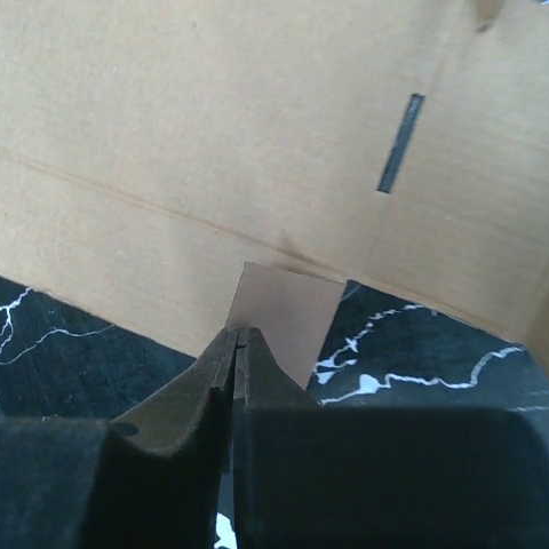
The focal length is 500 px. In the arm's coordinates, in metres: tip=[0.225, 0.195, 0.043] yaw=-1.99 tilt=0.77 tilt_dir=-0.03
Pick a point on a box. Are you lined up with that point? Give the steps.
Box: pixel (151, 148)
Spot straight below the gripper: (267, 315)
Offset right in the picture: about -0.044 m
Offset up in the picture: about 0.058 m
Picture right, in the arm's axes = (cos(yaw), sin(yaw)) = (cos(-1.99), sin(-1.99)) = (-0.407, -0.913)
Picture up, in the arm's axes = (-sin(yaw), cos(yaw)) = (0.913, -0.407)
Move = offset right * picture right + offset up * picture up = -0.044 * (-0.407, -0.913) + 0.058 * (0.913, -0.407) = (0.071, 0.017) m
Goal = tip + move = (0.225, 0.195) + (0.071, 0.017) = (0.296, 0.212) m
Length of the move = sqrt(0.071^2 + 0.017^2) = 0.073 m
Lined up (within 0.02 m)? 0.073 >= 0.02, so no
